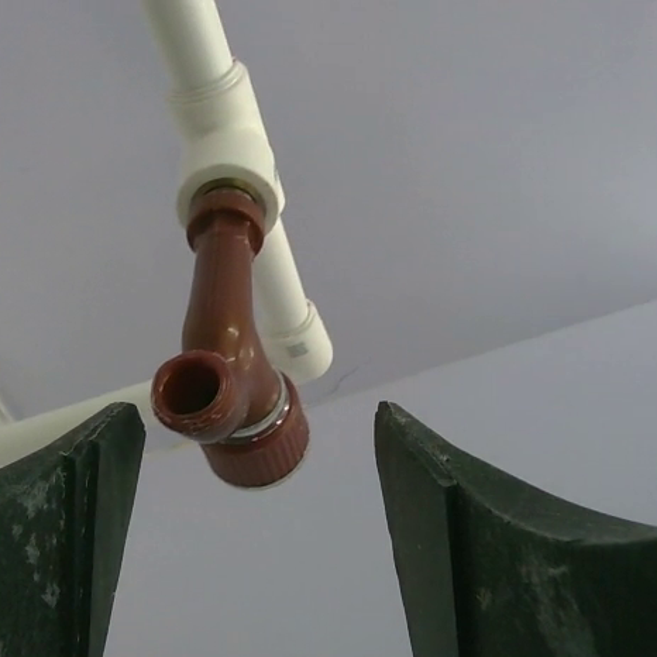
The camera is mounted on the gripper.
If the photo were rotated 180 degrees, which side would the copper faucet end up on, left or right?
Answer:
Right
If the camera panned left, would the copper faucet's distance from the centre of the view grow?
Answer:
No
